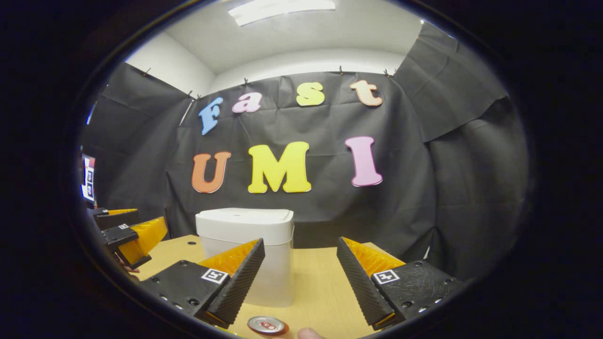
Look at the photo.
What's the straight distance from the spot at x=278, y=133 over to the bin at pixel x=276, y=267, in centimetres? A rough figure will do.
77 cm.

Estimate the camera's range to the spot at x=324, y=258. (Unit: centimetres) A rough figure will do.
58 cm.

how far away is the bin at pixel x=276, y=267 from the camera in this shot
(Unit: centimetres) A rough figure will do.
22 cm.

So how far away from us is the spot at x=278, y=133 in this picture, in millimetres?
828 mm.

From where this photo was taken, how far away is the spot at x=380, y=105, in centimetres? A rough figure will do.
75 cm.

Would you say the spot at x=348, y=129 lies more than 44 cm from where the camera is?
Yes.

